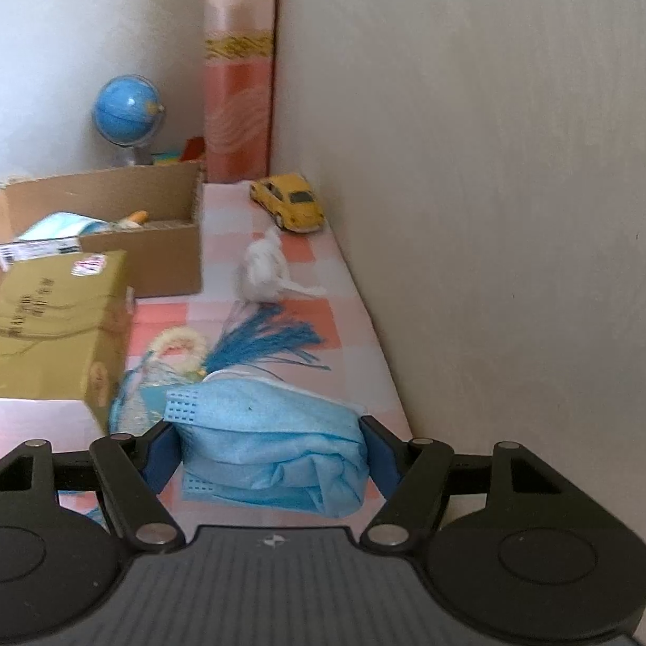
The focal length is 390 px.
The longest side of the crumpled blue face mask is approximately 0.060 m.
